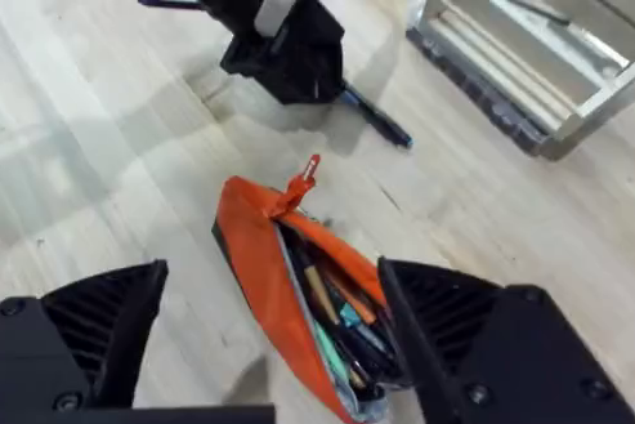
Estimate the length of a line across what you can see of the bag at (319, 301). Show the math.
Physical size ≈ 20.5 cm
Opposite edges: (262, 186), (378, 420)
Apparent size = √((378 - 262)² + (420 - 186)²) = 261 px
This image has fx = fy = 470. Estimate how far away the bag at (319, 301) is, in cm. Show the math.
Depth = focal length · physical size / apparent size = 470 · 20.5 / 261 = 36.9 cm
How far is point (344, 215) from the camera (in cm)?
46.5
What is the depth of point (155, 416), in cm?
9.8
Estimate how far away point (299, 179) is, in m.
0.360
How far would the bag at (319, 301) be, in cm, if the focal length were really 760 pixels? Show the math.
Depth = focal length · physical size / apparent size = 760 · 20.5 / 261 = 59.7 cm
